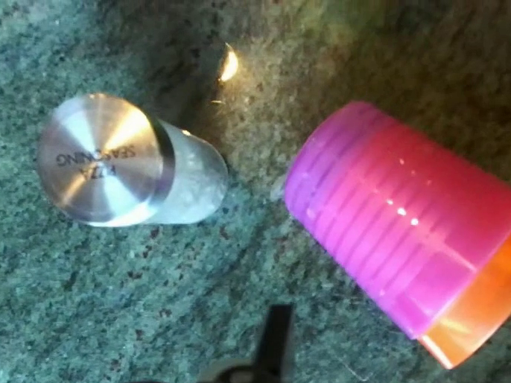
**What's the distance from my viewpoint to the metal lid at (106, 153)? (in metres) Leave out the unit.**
0.183

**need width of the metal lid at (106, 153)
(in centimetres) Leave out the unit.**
4.6

